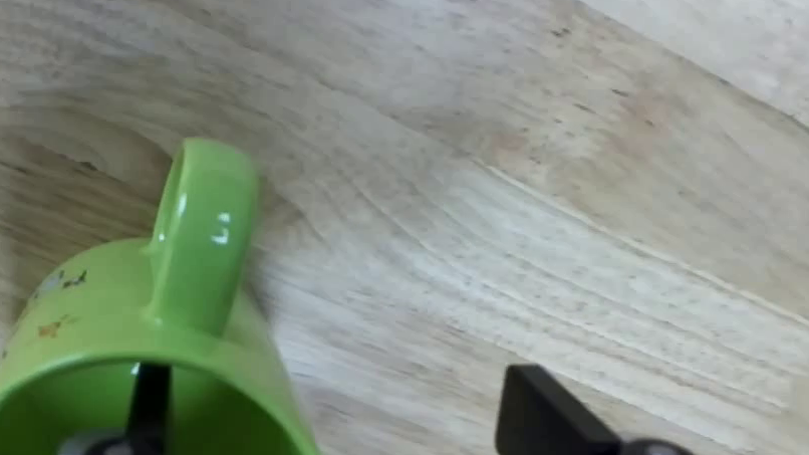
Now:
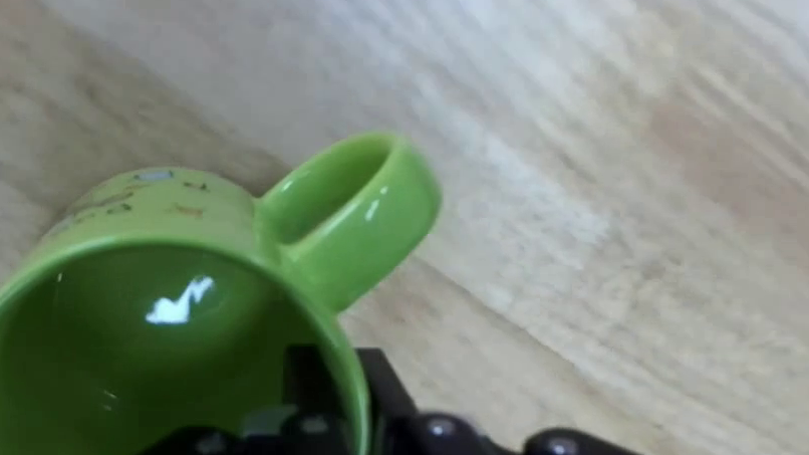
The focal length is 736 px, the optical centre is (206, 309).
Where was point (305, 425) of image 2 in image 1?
on the gripper
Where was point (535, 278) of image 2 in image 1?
[798, 55]
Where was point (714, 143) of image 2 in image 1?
out of view
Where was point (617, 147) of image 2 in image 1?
out of view
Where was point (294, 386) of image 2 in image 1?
on the gripper
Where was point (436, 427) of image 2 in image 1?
on the gripper
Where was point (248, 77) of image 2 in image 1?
out of view
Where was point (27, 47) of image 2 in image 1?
out of view
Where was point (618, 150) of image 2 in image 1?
out of view
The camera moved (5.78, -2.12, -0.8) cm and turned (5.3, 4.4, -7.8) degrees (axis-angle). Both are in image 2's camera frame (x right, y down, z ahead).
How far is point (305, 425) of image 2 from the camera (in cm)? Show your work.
Match in image 1: it moves with the camera, so can't triangulate
Estimated depth ≈ 12.8 cm
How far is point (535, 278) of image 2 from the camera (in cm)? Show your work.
Match in image 1: (798, 55)
Lens distortion: small
Corrected for the turn = (798, 55) rotated by (-5.3, -4.4, 7.8) degrees = (721, 213)
Parallax in x = 721 − 535 = 186 px
Pixels from centre = 721 − 206 = 515 px
Depth = (focal length × move right − pixels from centre × move ahead) / parallax = (736 × 5.78 − 515 × (-0.8)) / 186 = (4254.08 − (-412)) / 186 = 4666.08 / 186 = 25.1 cm
